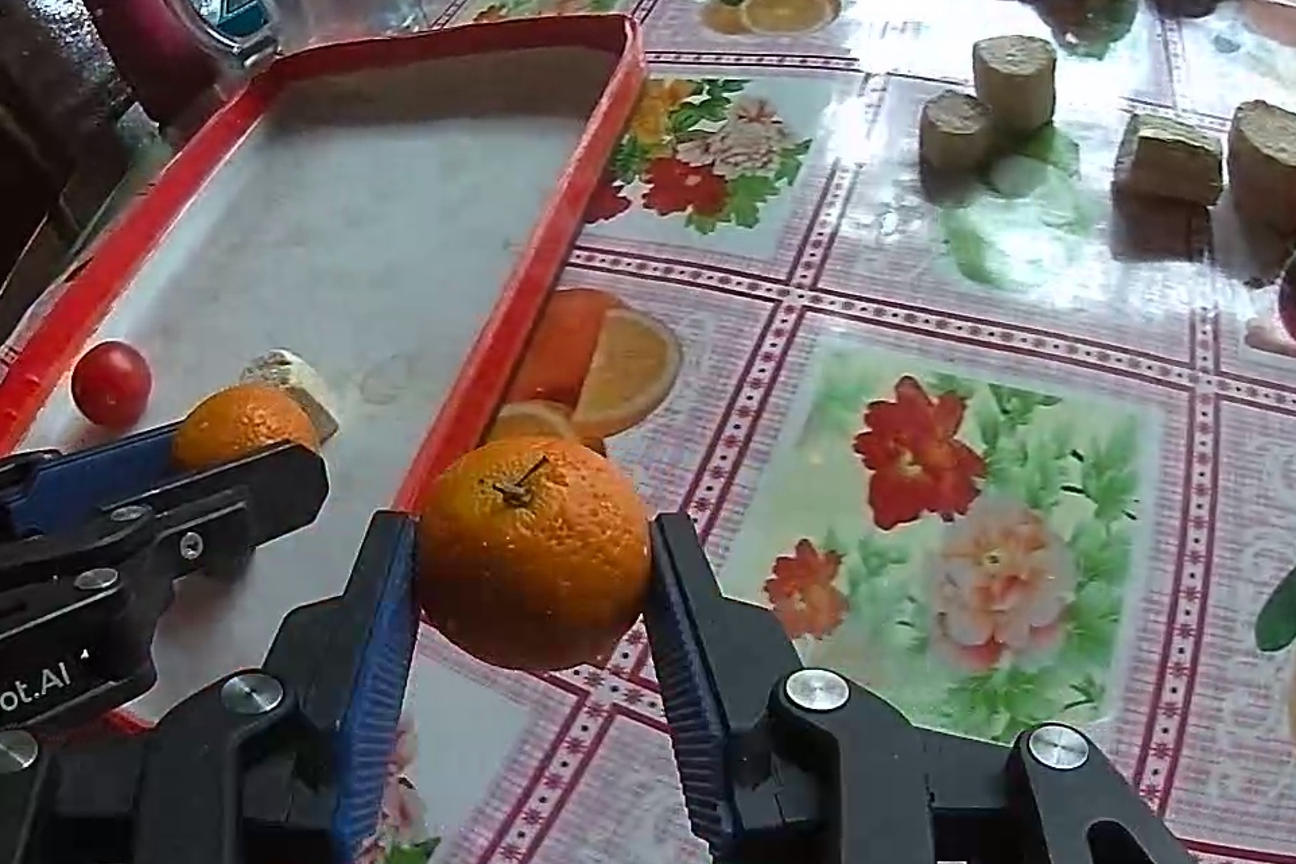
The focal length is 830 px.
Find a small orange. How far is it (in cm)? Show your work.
Location: (530, 539)
Edges: (416, 553), (650, 553)
Span in the image = 650 - 416 = 234 px
Physical span: about 3.2 cm
Distance from the camera = focal length * physical span / span in the image = 830 * 3.2 / 234 = 11.4 cm
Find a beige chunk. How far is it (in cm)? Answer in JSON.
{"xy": [1174, 163], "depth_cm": 19.0}
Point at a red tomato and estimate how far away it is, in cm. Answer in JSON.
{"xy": [111, 382], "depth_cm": 27.2}
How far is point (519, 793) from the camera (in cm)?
16.0
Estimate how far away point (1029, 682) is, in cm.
13.9
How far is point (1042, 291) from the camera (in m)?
0.203
